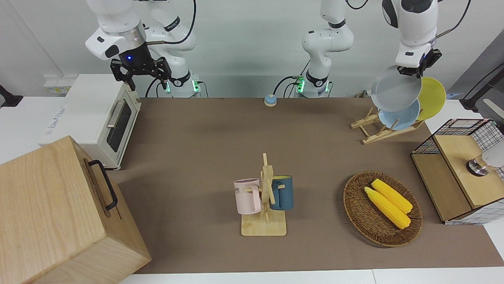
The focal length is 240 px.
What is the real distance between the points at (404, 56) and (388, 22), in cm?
11.2
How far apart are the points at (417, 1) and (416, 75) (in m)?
0.340
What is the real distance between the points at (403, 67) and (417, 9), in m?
0.259
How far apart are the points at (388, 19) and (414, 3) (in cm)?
10.6
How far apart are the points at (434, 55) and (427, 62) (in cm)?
3.6
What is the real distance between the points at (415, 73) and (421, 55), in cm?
18.6
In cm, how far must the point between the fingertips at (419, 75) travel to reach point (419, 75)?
2.0
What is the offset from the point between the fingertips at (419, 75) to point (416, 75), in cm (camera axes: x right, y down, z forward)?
-1.9, 0.3, -1.2
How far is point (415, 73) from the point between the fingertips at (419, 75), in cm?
3.7
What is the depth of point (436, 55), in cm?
79.2
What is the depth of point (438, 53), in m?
0.786
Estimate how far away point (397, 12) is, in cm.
66.5
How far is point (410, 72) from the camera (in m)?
0.844
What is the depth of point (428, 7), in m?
0.595
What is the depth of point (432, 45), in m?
0.704
